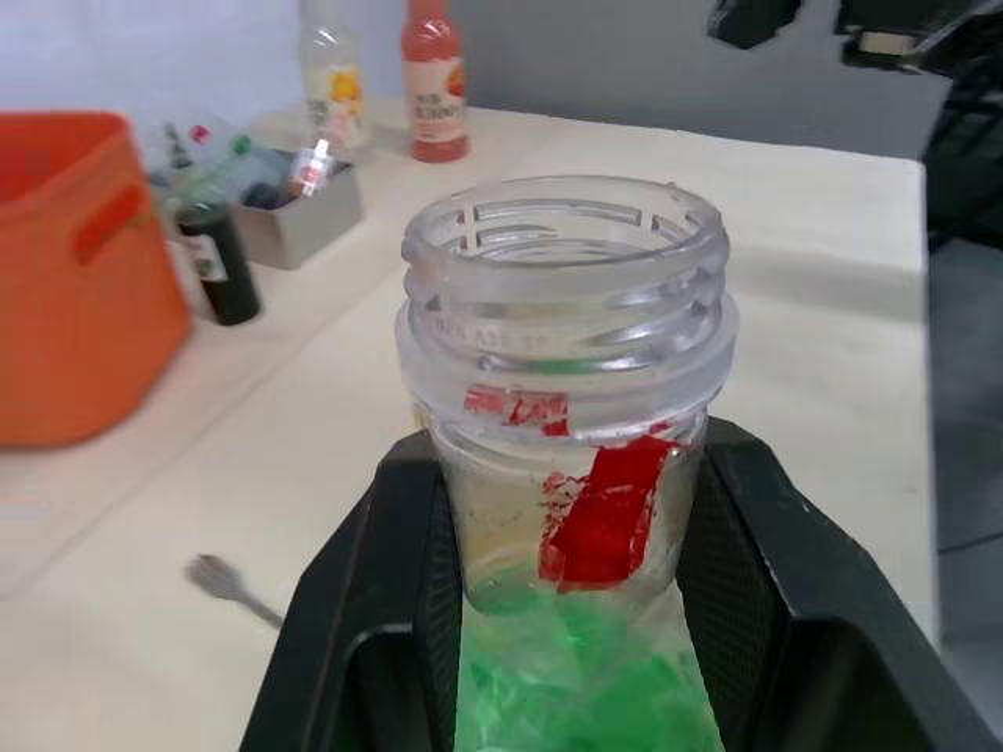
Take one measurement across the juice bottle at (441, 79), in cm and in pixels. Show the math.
Actual span ≈ 6.0 cm
Opposite edges: (406, 83), (463, 77)
Span in the image = √((463 - 406)² + (83 - 77)²) = 57 px
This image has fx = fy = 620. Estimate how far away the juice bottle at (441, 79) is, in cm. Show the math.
Depth = focal length × actual span / span in the image = 620 × 6.0 / 57 = 65.3 cm
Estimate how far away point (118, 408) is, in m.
0.380
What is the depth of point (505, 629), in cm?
8.2
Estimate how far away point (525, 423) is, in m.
0.062
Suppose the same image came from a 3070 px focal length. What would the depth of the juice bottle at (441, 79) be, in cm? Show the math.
Depth = focal length × actual span / span in the image = 3070 × 6.0 / 57 = 323.2 cm
